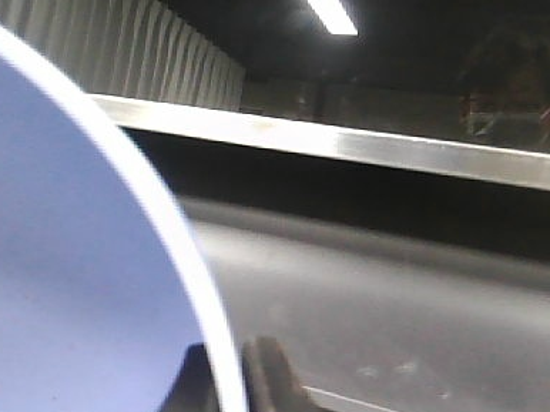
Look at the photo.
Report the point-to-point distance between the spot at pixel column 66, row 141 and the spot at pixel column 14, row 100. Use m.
0.011 m
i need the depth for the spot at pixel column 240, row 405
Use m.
0.090 m
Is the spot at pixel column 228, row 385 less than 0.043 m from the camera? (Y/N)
N
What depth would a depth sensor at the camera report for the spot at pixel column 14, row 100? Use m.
0.123 m
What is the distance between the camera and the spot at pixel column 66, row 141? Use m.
0.126 m
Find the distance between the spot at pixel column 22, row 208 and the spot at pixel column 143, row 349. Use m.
0.038 m
